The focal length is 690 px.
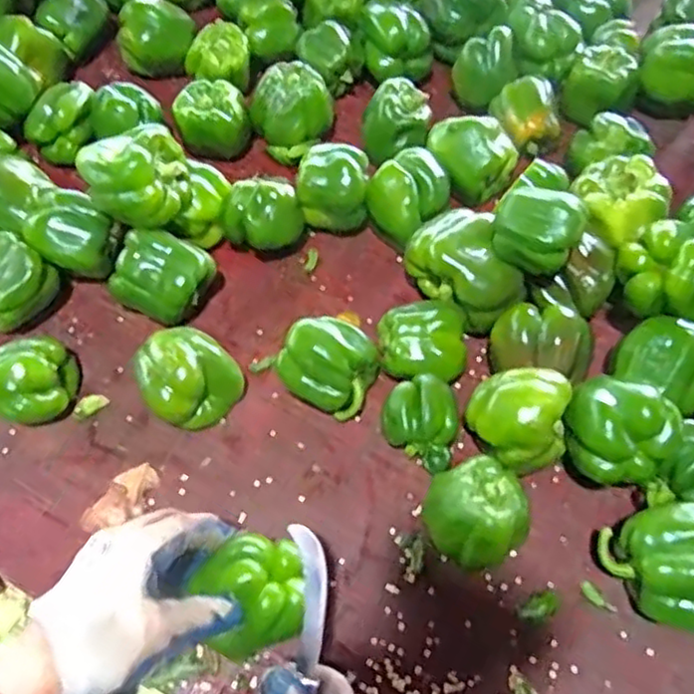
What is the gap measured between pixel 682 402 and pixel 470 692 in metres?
0.269

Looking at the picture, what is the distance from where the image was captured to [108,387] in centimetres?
59.2

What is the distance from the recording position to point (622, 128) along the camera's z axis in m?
0.659

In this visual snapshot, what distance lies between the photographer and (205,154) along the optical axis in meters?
0.691

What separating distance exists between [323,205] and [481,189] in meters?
0.157

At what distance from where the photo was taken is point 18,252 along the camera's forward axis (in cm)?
57.6

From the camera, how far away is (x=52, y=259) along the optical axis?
591mm

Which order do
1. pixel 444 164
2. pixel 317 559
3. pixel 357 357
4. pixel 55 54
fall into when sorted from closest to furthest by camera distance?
pixel 317 559 < pixel 357 357 < pixel 444 164 < pixel 55 54

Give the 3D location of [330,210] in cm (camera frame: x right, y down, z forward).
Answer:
(-1.6, -12.8, 63.9)

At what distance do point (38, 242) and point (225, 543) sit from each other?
31.4 cm

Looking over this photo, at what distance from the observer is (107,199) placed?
56.0 centimetres

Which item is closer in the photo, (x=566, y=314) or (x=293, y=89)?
(x=566, y=314)

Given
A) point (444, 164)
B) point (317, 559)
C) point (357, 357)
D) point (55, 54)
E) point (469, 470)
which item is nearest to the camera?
point (317, 559)

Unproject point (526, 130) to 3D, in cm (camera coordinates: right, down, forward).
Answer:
(17.8, -21.5, 68.1)

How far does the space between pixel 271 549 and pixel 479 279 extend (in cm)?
26.7

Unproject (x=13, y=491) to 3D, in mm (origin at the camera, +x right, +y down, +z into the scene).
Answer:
(-267, 115, 546)

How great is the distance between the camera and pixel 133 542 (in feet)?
1.360

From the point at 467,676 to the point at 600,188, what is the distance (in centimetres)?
40.9

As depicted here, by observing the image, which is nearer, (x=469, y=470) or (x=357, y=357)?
(x=469, y=470)

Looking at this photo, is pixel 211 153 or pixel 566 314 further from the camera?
pixel 211 153

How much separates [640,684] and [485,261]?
1.076 feet

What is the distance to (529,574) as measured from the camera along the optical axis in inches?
20.51

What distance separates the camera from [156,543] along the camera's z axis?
0.421 m
